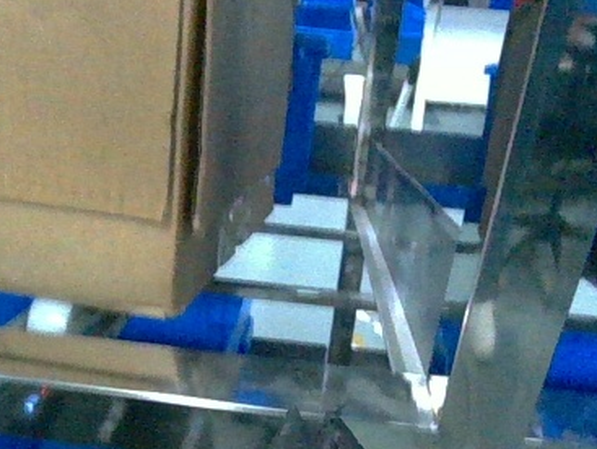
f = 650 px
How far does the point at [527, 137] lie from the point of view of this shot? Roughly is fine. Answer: 25 centimeters.
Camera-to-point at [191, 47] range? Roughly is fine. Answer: 31 centimeters.
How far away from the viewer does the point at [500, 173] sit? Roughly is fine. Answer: 26 centimeters.
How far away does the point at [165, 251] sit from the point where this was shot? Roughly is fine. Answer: 33 centimeters.
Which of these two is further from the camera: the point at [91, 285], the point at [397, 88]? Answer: The point at [397, 88].
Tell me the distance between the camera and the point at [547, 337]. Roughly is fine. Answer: 27 centimeters.
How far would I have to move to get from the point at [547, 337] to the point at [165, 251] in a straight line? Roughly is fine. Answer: 18 centimeters.
